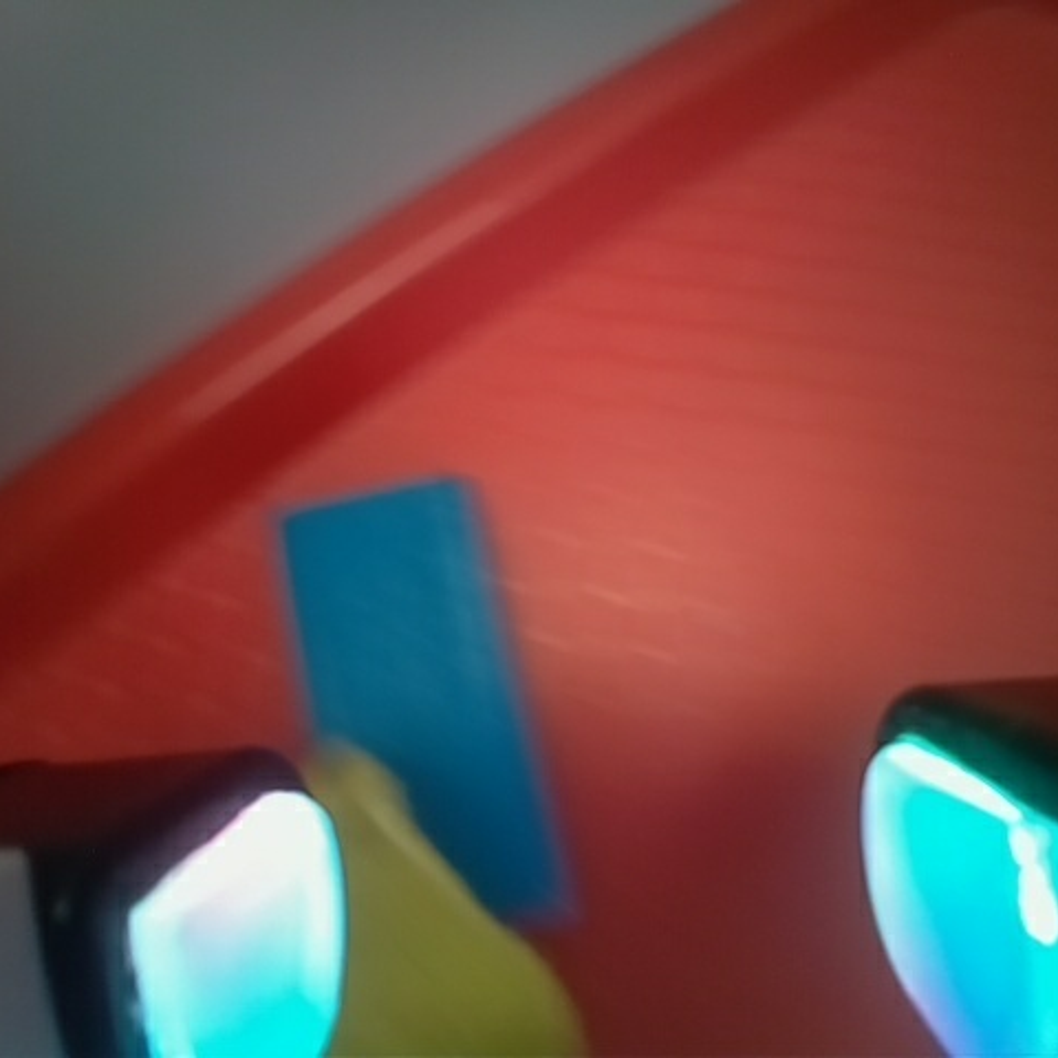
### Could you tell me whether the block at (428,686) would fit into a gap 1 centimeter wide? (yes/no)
No.

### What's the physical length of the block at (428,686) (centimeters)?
5.5 centimeters.

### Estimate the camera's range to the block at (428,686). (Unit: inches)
4.1 inches.

